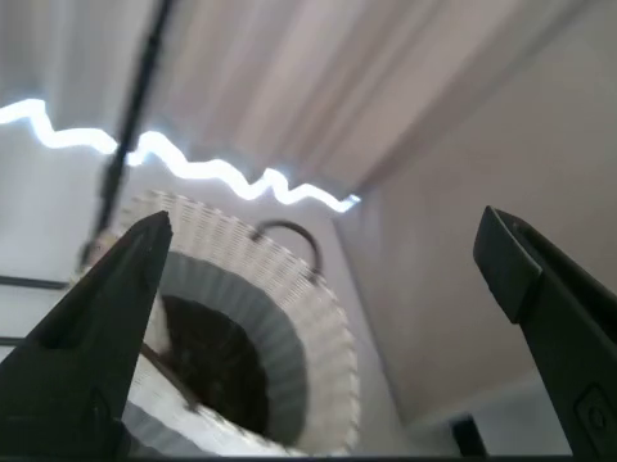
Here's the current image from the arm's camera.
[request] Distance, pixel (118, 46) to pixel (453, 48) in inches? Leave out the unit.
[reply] 34
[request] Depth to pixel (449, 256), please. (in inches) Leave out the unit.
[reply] 48
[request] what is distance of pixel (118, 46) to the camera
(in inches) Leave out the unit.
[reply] 40
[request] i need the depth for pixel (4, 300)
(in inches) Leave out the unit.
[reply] 34
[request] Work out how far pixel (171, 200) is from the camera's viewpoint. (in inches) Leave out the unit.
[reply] 28
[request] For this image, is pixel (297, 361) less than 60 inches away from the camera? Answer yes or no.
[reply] yes
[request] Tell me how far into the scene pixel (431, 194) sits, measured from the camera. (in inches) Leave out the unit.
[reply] 52
